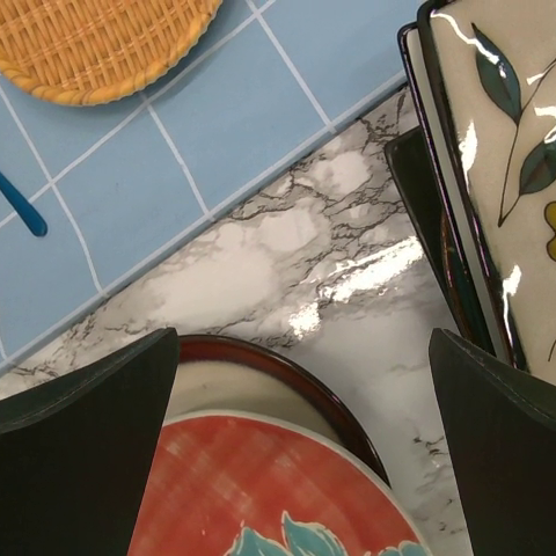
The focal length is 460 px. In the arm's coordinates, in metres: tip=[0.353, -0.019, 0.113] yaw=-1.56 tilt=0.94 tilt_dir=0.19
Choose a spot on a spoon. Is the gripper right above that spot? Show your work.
Spoon: at (26, 211)
Going straight down, the gripper lands at: (354, 325)
Gap right in the picture ≈ -0.211 m
Gap up in the picture ≈ 0.072 m
Picture right, in the arm's axes = (cos(yaw), sin(yaw)) = (cos(-1.56), sin(-1.56)) = (0.011, -1.000)
Picture up, in the arm's axes = (-sin(yaw), cos(yaw)) = (1.000, 0.011)
Move = gap right × picture right + gap up × picture up = -0.211 × (0.011, -1.000) + 0.072 × (1.000, 0.011) = (0.070, 0.212) m
Target = tip + move = (0.353, -0.019) + (0.070, 0.212) = (0.423, 0.193) m
Length of the move = √(0.070² + 0.212²) = 0.223 m
Lined up (within 0.02 m)? 0.223 ≥ 0.02, so no
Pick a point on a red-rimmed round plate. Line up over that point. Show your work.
Red-rimmed round plate: at (242, 483)
Going straight down, the gripper lands at: (354, 325)
Gap right in the picture ≈ -0.054 m
Gap up in the picture ≈ -0.079 m
Picture right, in the arm's axes = (cos(yaw), sin(yaw)) = (cos(-1.56), sin(-1.56)) = (0.011, -1.000)
Picture up, in the arm's axes = (-sin(yaw), cos(yaw)) = (1.000, 0.011)
Move = gap right × picture right + gap up × picture up = -0.054 × (0.011, -1.000) + (-0.079) × (1.000, 0.011) = (-0.080, 0.053) m
Target = tip + move = (0.353, -0.019) + (-0.080, 0.053) = (0.273, 0.034) m
Length of the move = √((-0.080)² + 0.053²) = 0.096 m
Lined up before the move (within 0.02 m)? 0.096 ≥ 0.02, so no
